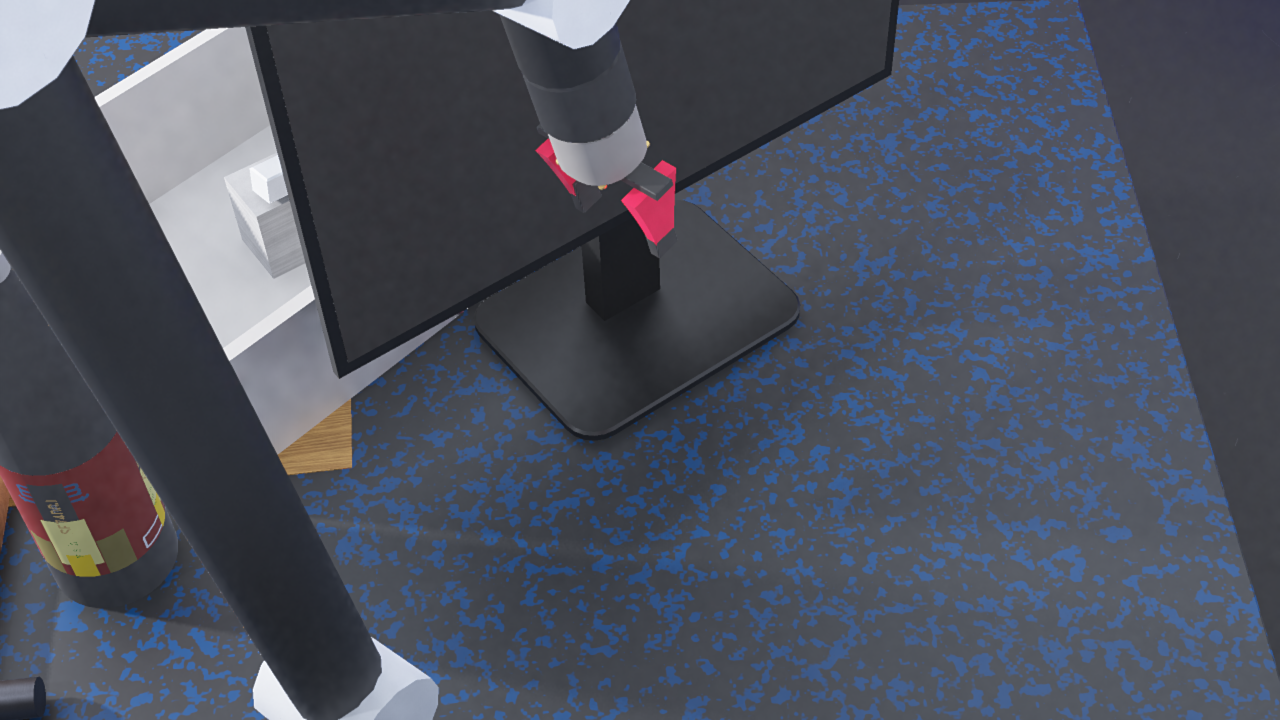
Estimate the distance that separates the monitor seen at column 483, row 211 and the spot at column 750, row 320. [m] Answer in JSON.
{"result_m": 0.27}
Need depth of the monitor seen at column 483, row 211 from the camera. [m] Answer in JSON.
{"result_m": 1.16}
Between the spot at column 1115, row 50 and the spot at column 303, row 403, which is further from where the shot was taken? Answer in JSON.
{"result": "spot at column 1115, row 50"}
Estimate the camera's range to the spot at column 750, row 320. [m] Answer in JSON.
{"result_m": 1.34}
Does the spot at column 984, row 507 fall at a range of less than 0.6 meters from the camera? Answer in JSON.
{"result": false}
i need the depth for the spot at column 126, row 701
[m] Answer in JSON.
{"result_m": 1.15}
